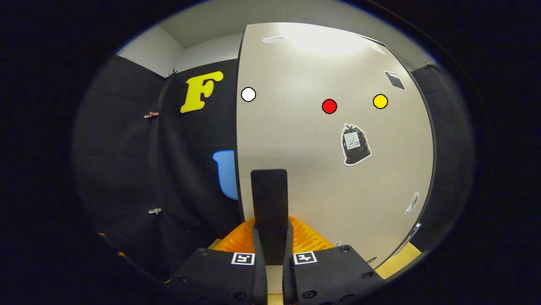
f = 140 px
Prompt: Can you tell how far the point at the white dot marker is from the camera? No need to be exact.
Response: 149 mm

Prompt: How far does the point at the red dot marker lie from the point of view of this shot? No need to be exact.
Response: 138 mm

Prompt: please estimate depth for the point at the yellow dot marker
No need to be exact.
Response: 128 mm

